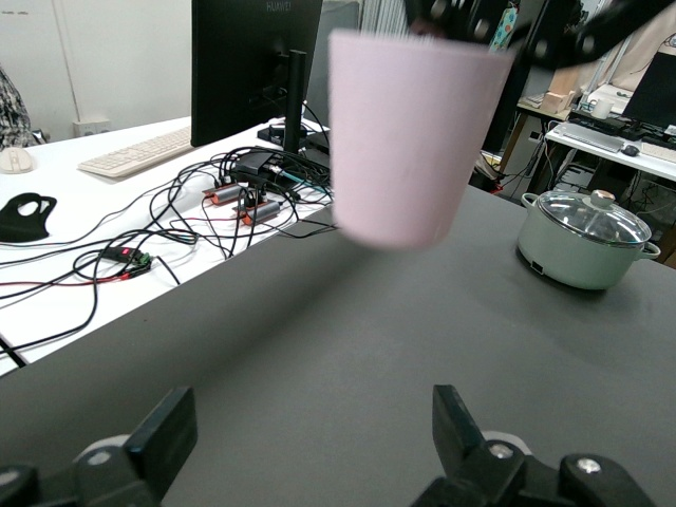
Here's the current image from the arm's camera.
The cup at (x=414, y=100): how wide, in centimeters?
Answer:
~8.0 cm.
